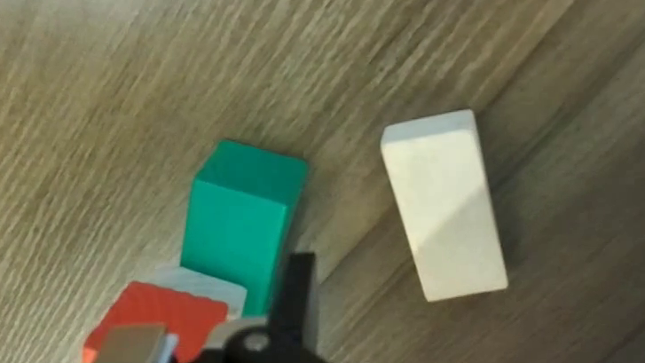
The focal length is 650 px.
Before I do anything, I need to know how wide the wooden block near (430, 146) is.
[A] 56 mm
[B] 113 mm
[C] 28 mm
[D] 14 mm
C

